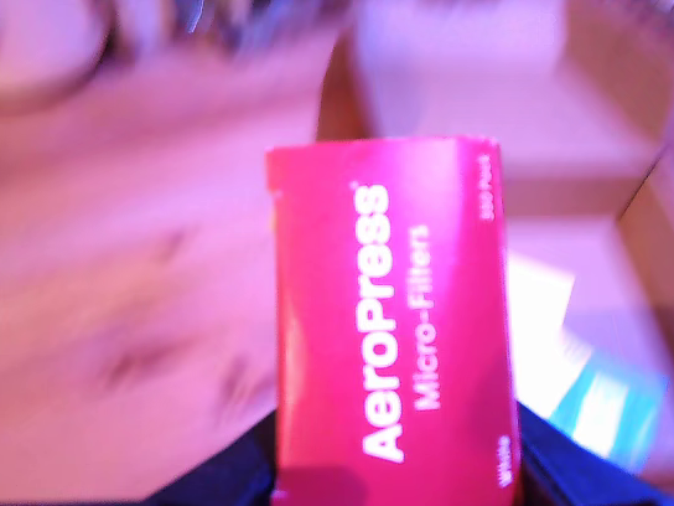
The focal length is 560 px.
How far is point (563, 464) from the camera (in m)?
0.085
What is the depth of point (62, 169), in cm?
47.1
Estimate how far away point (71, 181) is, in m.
0.462
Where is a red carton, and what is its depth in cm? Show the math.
Pixel: (399, 427)
Edge pixels: (279, 345), (507, 342)
Apparent span = √((507 − 279)² + (345 − 342)²) = 228 px
Real span ≈ 3.5 cm
Distance = focal length × real span ÷ apparent span = 560 × 3.5 ÷ 228 = 8.6 cm
